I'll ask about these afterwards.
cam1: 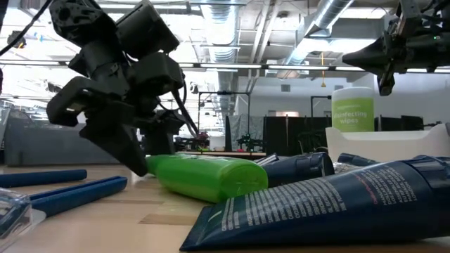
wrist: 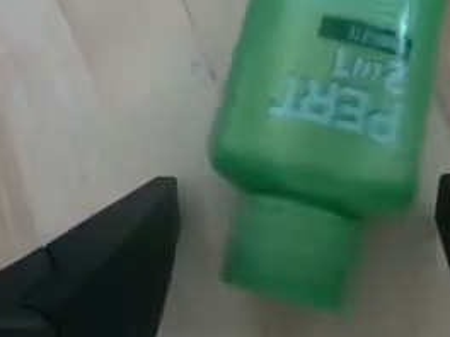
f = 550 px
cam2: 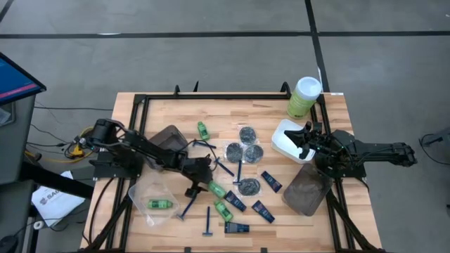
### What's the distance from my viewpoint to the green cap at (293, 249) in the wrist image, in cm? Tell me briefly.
Roughly 8.7 cm from the viewpoint.

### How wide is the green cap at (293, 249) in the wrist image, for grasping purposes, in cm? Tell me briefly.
About 2.1 cm.

